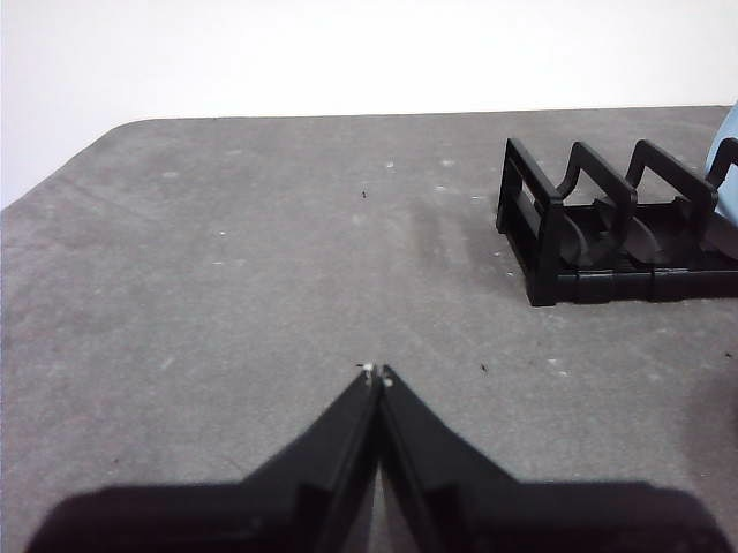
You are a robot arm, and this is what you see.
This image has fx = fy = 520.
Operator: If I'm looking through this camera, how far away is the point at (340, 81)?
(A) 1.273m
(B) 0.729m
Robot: B
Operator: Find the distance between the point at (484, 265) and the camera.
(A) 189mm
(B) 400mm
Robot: B
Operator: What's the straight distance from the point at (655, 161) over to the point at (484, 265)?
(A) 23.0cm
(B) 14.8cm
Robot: B
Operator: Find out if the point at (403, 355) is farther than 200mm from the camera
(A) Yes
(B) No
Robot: A
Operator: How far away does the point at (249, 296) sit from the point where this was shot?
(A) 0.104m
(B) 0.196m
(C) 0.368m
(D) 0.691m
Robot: C
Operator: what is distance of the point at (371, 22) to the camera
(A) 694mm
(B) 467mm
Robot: A
